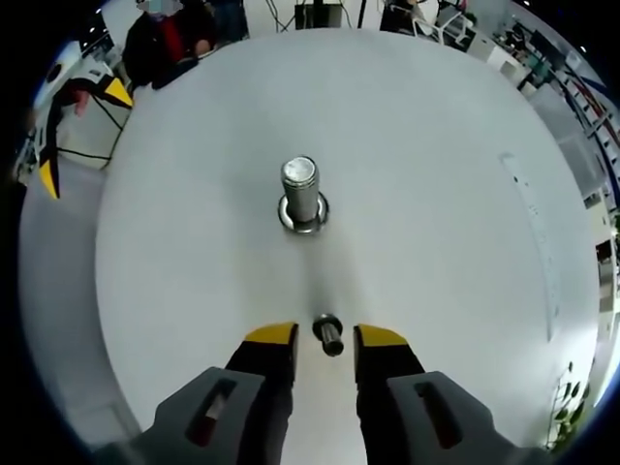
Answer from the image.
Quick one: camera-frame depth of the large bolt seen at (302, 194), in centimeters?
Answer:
10.3 cm
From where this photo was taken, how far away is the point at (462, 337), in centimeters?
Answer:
13.1 cm
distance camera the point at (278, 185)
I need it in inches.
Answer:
6.5 in
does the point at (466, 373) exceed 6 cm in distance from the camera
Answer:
yes
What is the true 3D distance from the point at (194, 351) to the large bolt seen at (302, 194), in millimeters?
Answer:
150 mm
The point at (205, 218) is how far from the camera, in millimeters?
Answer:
158 mm
